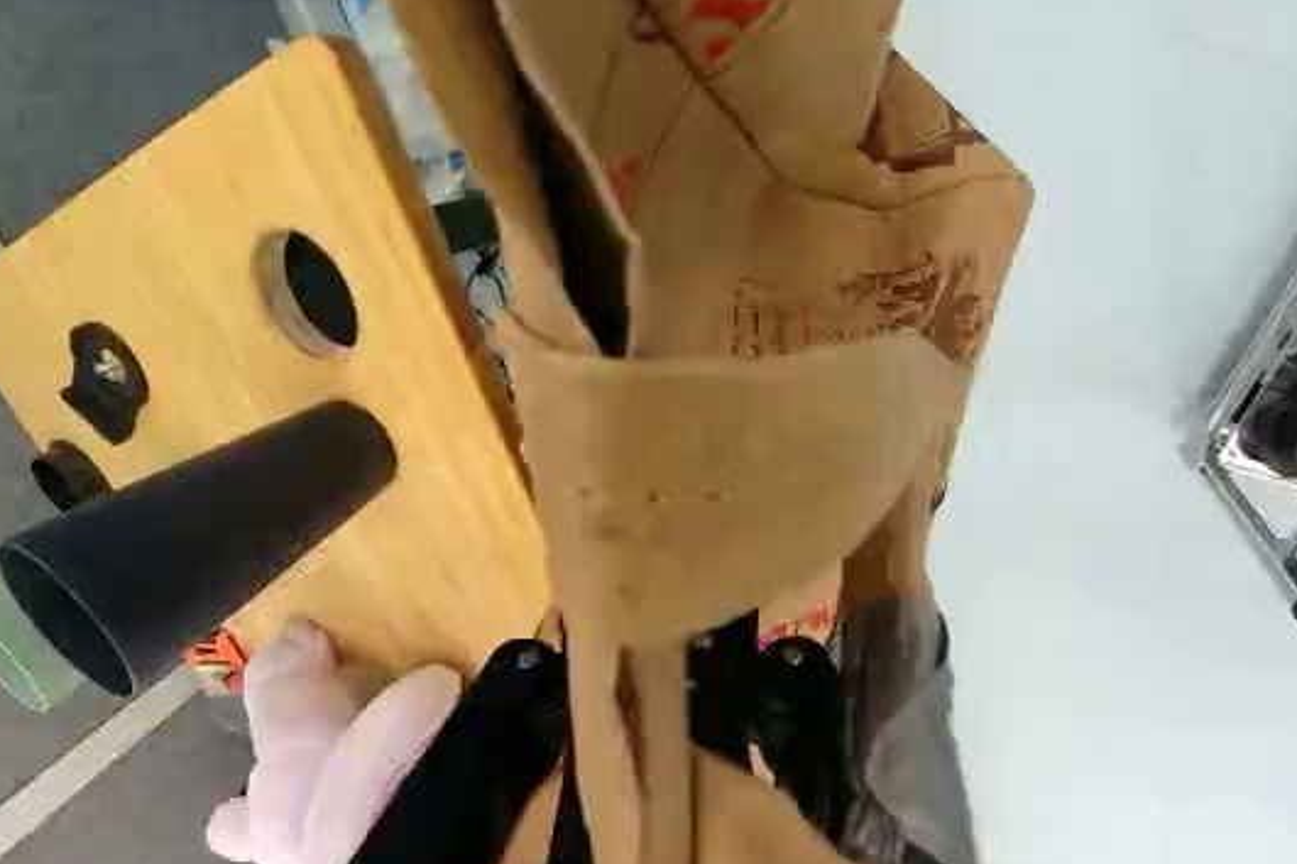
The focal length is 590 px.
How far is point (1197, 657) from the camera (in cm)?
94.7
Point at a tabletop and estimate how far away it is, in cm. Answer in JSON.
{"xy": [431, 507], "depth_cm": 39.0}
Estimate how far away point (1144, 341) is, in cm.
80.0
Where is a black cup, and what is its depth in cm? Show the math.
Pixel: (201, 542)
Endpoints: (175, 466), (243, 602)
Apparent span = sqrt((243 - 175)^2 + (602 - 466)^2) = 152 px
Physical span ≈ 7.5 cm
Distance = focal length * physical span / apparent span = 590 * 7.5 / 152 = 29.1 cm
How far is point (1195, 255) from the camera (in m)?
0.741
